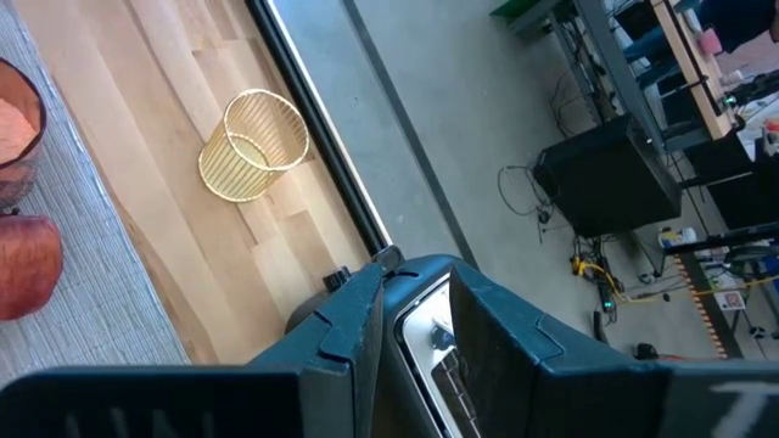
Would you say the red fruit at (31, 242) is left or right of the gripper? left
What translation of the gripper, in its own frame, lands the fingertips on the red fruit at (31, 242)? Left: 26.0 centimeters, down: 5.7 centimeters, forward: 15.4 centimeters.
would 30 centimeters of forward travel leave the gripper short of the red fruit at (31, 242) No.
